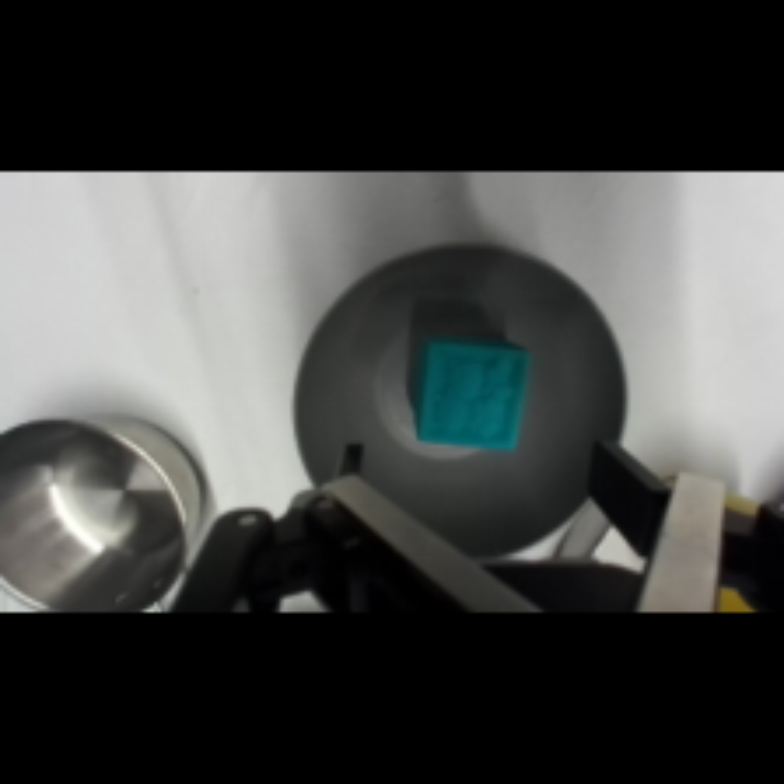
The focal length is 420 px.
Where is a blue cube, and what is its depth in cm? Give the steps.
Pixel: (470, 393)
Edges: (418, 388), (522, 400)
Span in the image = √((522 − 418)² + (400 − 388)²) = 105 px
Real span ≈ 5.4 cm
Distance from the camera = focal length × real span ÷ span in the image = 420 × 5.4 ÷ 105 = 21.6 cm
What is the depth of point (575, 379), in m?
0.242
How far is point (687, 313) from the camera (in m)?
0.268
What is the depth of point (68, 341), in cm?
27.1
